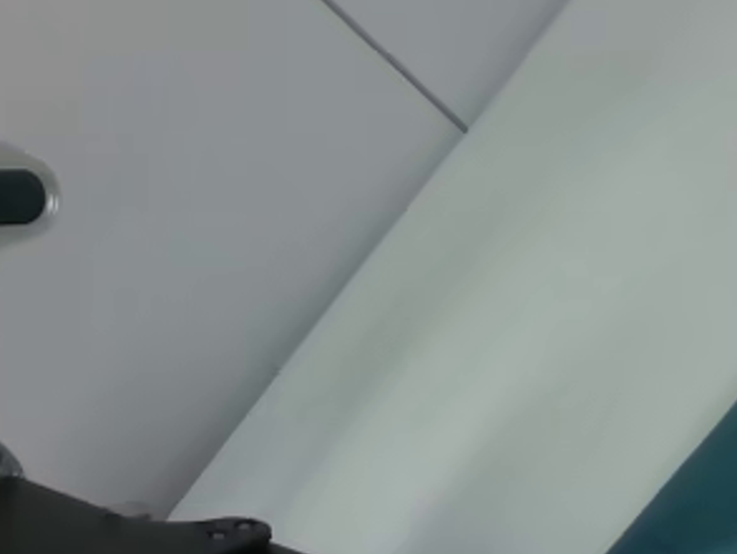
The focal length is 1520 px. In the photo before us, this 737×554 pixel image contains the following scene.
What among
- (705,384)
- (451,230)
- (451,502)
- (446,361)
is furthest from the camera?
(451,230)

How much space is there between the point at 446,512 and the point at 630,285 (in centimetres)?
10.4

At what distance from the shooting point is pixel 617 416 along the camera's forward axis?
19.14 inches

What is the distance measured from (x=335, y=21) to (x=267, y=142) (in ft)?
0.236

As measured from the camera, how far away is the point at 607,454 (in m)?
0.475

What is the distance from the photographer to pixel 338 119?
0.809 meters

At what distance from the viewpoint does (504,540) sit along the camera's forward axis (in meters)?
0.491

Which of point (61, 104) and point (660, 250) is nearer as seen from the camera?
point (660, 250)

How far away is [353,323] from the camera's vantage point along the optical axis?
76.1cm

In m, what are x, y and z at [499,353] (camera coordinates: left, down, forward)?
(-0.051, 0.030, 0.592)

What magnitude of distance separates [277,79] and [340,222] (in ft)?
0.274

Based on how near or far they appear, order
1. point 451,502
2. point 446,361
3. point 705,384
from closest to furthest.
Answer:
point 705,384
point 451,502
point 446,361

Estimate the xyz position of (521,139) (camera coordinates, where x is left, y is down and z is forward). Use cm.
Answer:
(-7.5, -6.7, 74.2)

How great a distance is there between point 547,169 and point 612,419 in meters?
0.219

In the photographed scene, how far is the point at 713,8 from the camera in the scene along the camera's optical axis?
2.140ft

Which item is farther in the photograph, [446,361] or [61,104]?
[61,104]

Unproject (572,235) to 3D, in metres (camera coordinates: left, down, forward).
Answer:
(-0.082, -0.017, 0.613)

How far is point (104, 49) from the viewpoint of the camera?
0.765 m

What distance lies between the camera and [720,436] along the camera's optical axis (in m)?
0.409

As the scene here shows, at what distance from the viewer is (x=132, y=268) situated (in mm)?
789

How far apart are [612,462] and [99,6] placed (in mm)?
404

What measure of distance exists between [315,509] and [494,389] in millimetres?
109
